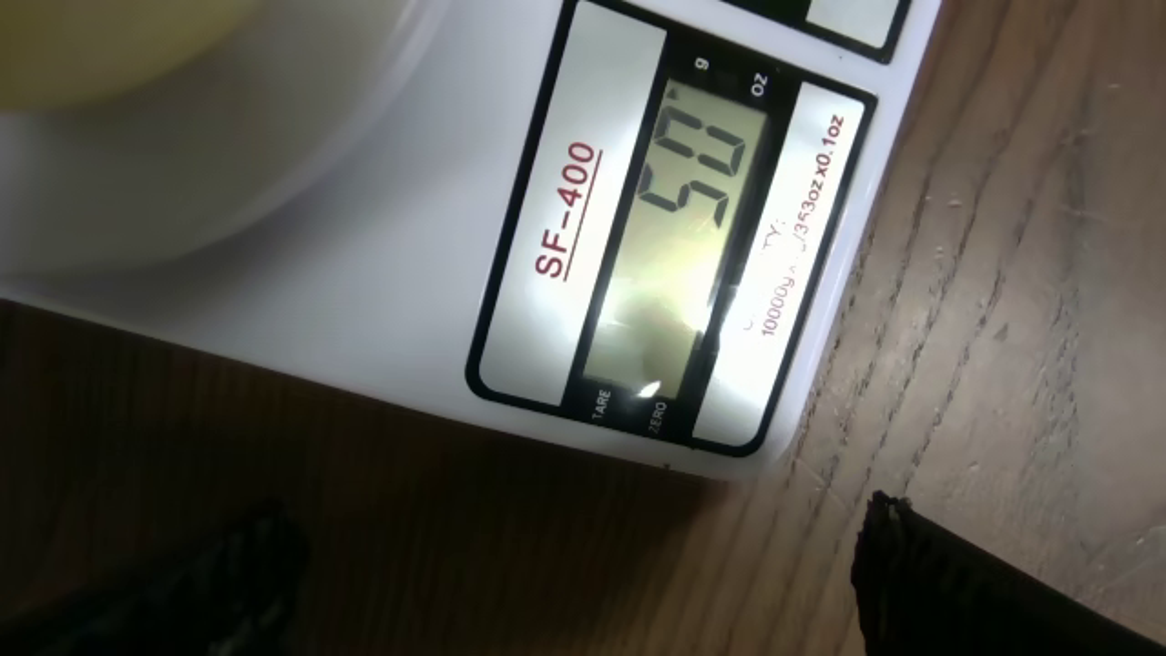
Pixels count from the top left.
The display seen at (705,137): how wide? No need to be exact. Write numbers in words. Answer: two centimetres
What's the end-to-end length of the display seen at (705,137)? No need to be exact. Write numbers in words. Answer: five centimetres
